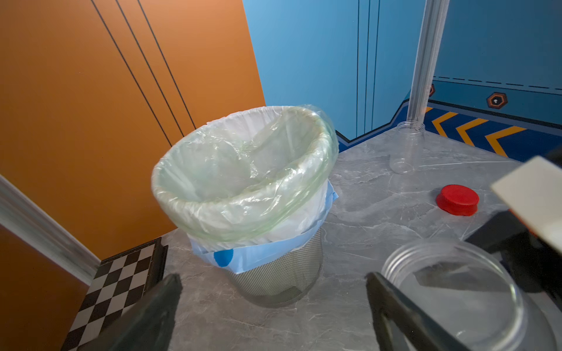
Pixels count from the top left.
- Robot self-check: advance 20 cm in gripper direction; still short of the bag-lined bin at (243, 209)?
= no
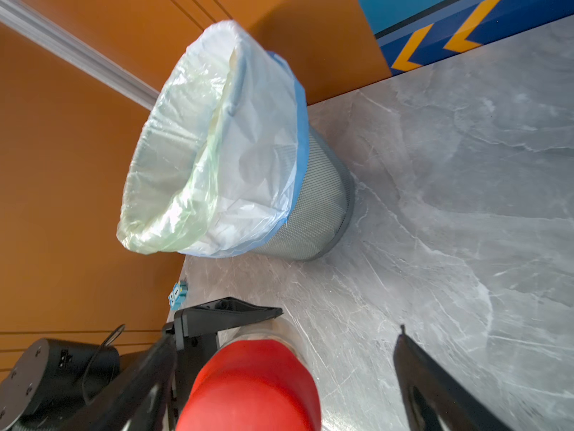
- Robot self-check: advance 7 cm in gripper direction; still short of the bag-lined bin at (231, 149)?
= yes
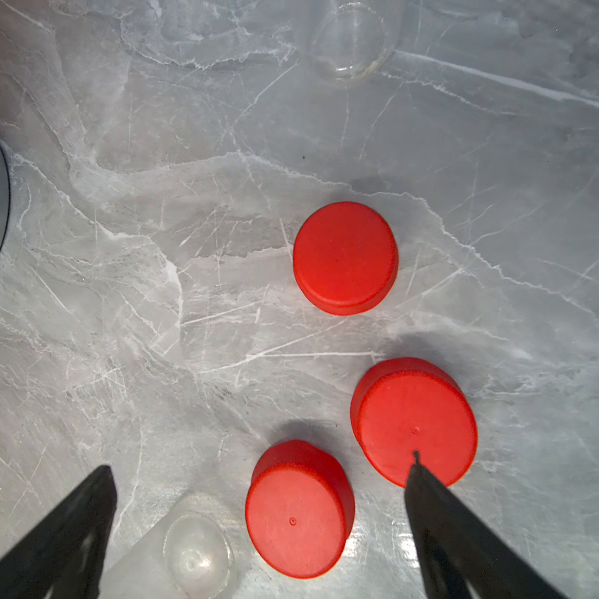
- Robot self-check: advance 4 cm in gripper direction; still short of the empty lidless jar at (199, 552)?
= yes
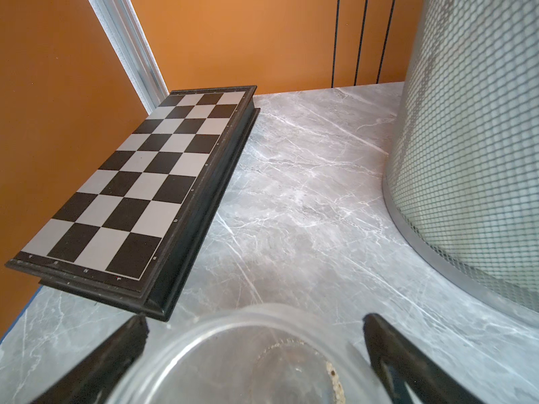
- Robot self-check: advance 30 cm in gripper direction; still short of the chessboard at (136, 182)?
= no
